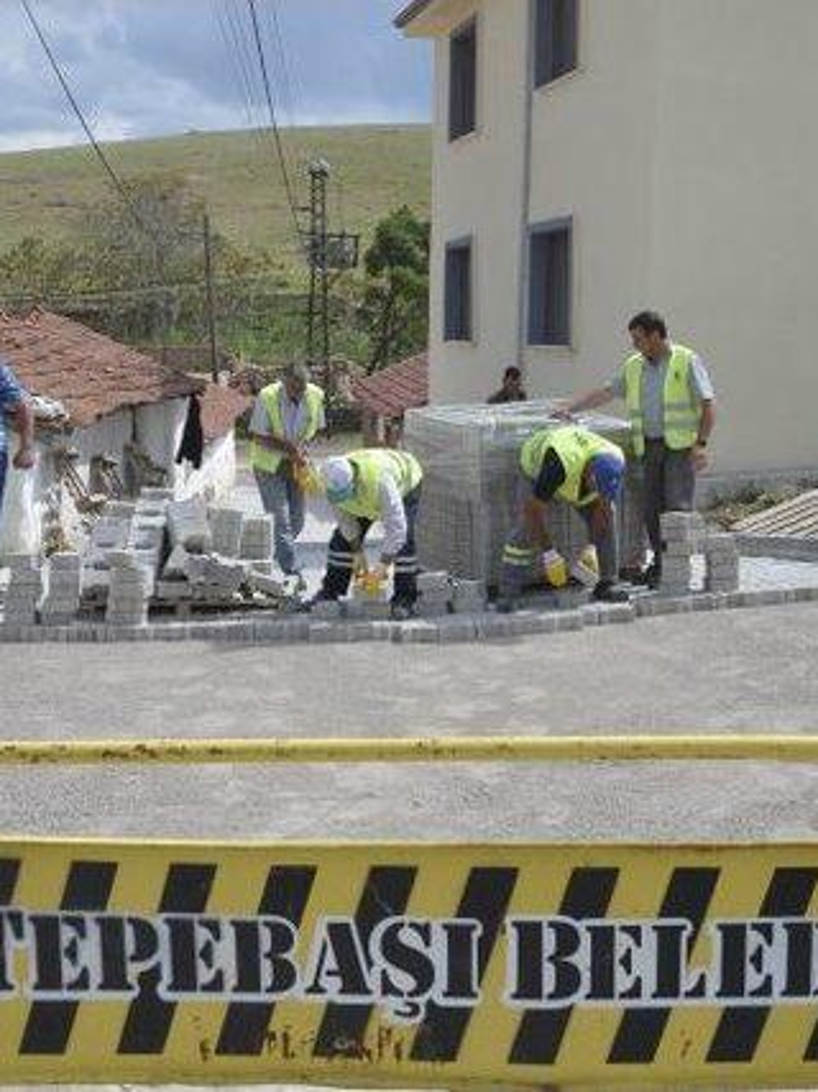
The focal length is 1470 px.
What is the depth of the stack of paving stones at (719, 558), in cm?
996.1
